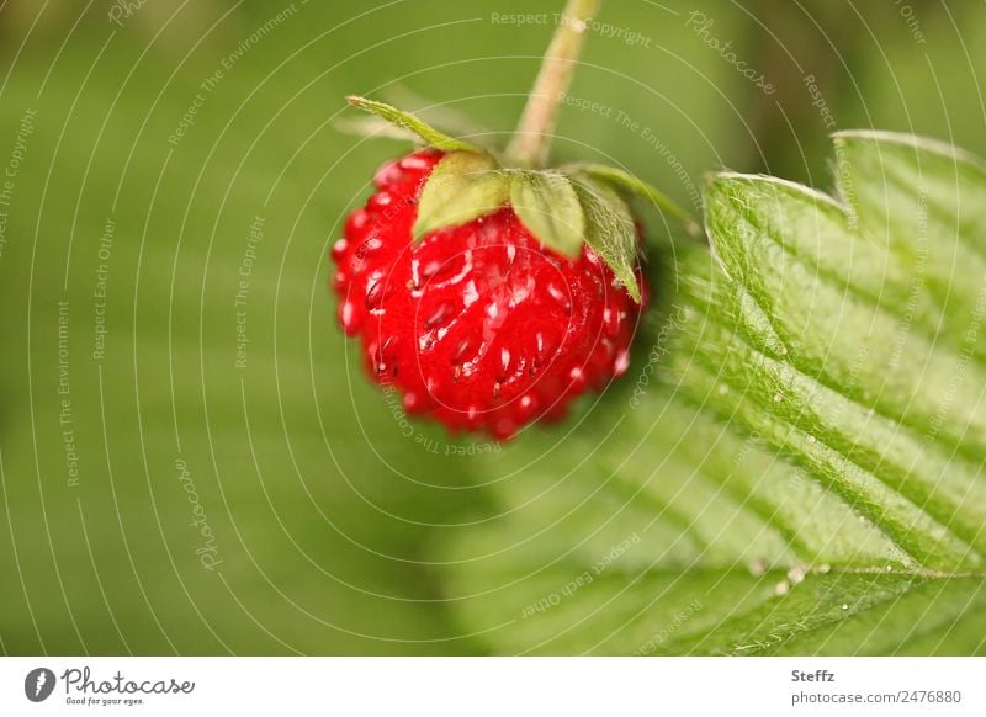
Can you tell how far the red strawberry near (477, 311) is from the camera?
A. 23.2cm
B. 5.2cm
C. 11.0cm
B.
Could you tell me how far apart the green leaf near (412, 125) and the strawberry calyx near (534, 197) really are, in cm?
0.6cm.
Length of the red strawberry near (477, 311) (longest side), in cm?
1.3cm.
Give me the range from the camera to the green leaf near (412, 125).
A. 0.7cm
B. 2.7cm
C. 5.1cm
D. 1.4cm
C.
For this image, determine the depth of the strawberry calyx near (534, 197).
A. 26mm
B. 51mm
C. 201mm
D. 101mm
B.
